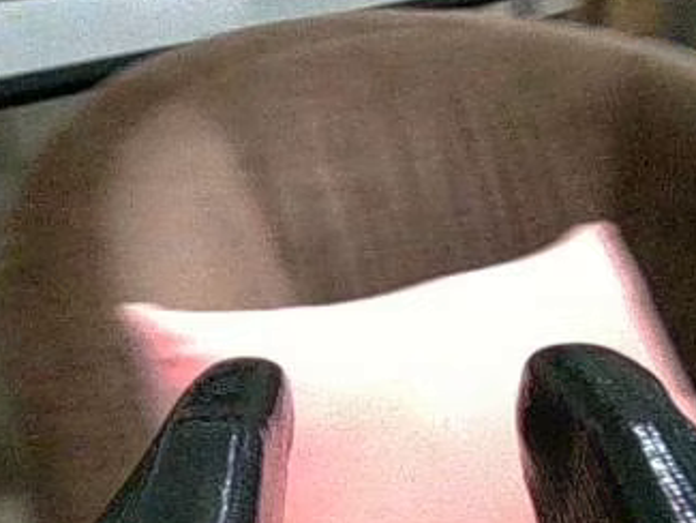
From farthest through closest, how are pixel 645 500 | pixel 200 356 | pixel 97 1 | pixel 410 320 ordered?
pixel 97 1
pixel 410 320
pixel 200 356
pixel 645 500

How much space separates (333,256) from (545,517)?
68.1cm

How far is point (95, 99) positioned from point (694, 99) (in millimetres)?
577

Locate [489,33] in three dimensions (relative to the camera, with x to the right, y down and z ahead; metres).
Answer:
(0.142, -0.232, 0.905)

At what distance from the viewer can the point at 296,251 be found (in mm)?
748

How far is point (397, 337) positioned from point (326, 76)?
0.33 m

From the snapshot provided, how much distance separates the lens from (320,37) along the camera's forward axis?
0.84m

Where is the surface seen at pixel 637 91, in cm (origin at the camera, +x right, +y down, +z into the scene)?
(29.0, -17.1, 89.5)

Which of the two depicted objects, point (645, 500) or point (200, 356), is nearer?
point (645, 500)

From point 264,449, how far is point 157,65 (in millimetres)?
731

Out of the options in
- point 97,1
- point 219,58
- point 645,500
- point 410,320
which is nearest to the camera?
point 645,500

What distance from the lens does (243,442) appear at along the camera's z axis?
0.247 feet

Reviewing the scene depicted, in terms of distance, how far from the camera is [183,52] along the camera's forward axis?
0.79 metres

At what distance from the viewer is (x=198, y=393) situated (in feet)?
0.29

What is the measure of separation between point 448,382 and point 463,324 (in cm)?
5.4

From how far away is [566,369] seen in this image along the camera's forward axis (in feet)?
0.29

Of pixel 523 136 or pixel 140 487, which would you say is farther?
pixel 523 136

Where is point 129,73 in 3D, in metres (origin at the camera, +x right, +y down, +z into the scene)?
(-0.187, -0.160, 0.752)

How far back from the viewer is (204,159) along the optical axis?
706 mm

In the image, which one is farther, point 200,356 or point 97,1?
point 97,1

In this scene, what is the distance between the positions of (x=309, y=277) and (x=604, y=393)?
2.213 ft

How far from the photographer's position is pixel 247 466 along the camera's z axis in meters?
0.07

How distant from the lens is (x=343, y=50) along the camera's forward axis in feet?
2.74
